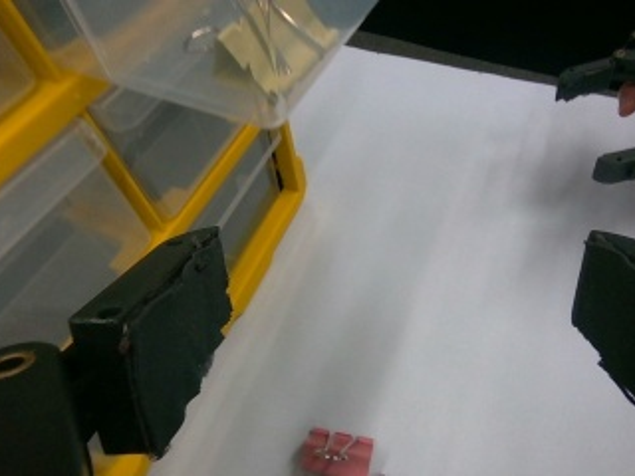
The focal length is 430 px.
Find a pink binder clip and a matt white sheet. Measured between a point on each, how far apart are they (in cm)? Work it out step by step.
Pink binder clip: pixel (336, 451), depth ≈ 26.7 cm
Matt white sheet: pixel (405, 342), depth ≈ 32.3 cm
Offset across the image ≈ 7.3 cm
Depth offset = 32.3 − 26.7 = 5.6 cm
Distance = √(offset across the image² + depth offset²) = √(7.3² + 5.6²) = 9.2 cm
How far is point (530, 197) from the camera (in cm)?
39.9
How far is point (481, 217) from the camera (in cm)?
38.7
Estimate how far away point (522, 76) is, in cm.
137.1
